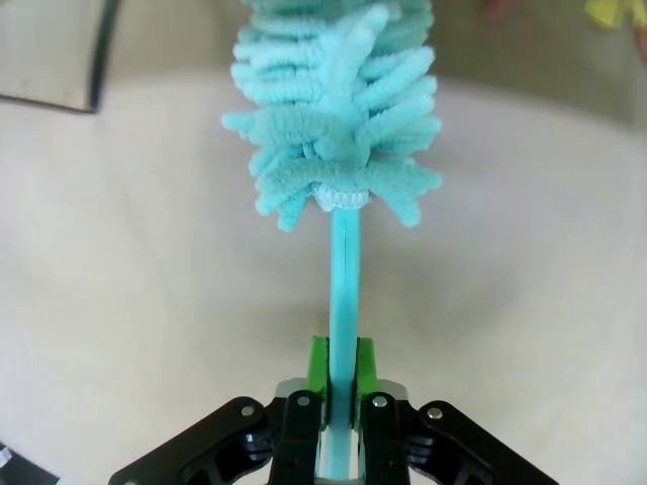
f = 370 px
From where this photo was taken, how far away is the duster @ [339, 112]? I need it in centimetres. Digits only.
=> 10.6
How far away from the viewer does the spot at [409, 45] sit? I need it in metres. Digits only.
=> 0.107
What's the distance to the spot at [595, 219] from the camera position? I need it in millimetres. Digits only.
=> 183
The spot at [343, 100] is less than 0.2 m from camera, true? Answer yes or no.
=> yes
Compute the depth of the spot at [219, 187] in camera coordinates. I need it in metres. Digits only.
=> 0.207
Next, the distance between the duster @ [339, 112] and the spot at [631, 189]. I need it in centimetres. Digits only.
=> 20.9
